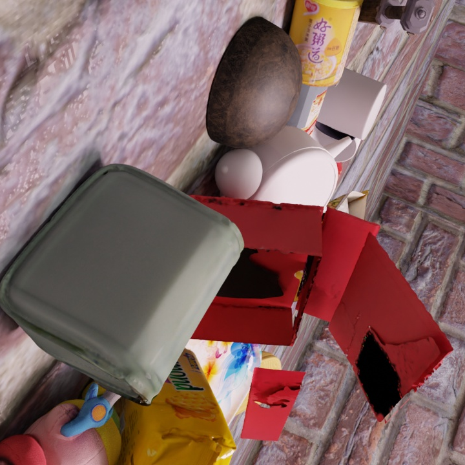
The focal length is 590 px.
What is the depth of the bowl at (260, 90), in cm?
55.0
